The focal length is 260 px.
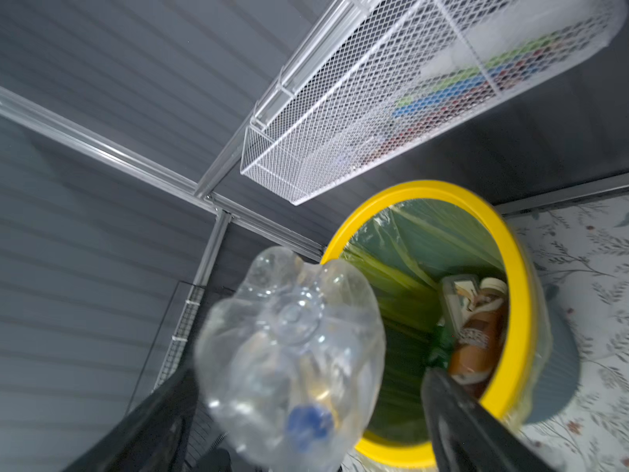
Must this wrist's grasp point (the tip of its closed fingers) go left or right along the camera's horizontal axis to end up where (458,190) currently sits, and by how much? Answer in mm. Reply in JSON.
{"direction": "right", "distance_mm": 146}

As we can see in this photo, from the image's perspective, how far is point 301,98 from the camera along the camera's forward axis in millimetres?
367

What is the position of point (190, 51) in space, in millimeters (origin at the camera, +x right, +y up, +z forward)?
(-184, 257, 386)

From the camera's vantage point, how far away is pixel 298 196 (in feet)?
1.401

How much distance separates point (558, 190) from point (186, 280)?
0.858 metres

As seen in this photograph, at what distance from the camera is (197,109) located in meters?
0.490

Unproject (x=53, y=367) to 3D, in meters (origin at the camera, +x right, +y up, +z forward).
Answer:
(-0.562, -0.266, 0.568)

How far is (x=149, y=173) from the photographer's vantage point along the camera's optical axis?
70.8 centimetres

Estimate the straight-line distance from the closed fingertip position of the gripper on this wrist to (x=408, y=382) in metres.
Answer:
0.373

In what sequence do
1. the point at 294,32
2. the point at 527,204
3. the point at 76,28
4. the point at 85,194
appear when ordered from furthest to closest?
the point at 85,194 > the point at 527,204 > the point at 76,28 > the point at 294,32

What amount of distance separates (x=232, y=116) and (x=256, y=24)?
0.597ft

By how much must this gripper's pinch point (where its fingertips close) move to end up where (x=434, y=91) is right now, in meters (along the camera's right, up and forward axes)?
(0.121, 0.183, 0.166)

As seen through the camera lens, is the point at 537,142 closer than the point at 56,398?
Yes

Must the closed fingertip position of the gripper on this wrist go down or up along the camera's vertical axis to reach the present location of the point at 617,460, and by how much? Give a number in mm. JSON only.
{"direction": "down", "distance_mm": 197}

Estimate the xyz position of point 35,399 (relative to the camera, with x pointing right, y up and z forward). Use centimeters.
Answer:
(-57.8, -31.6, 54.7)

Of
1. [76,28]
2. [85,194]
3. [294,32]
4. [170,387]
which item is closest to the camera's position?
[170,387]

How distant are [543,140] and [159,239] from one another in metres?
0.840

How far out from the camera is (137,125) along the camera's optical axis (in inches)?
22.48

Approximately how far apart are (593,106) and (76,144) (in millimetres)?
985

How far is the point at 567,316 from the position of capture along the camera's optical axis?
393mm

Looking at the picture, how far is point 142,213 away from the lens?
2.303ft

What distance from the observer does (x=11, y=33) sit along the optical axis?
0.425m

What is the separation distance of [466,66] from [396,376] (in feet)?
1.226

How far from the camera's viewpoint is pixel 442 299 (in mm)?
420

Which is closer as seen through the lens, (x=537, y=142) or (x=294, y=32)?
(x=294, y=32)

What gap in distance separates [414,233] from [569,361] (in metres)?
0.232

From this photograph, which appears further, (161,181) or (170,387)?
(161,181)
